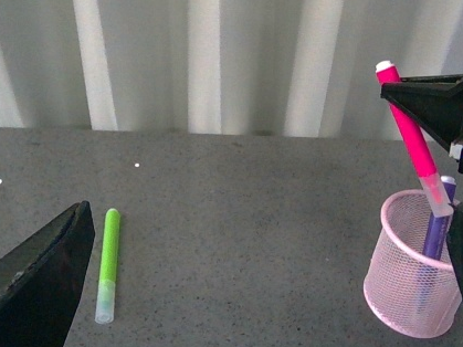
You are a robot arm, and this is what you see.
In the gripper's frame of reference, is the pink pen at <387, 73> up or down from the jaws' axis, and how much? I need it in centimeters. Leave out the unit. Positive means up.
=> -5.2
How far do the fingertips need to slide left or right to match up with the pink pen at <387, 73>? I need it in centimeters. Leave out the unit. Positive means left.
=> -10.5
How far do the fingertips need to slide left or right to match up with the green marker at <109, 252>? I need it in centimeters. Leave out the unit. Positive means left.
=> 12.5
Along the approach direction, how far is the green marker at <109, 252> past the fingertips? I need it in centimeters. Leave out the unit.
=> 24.1
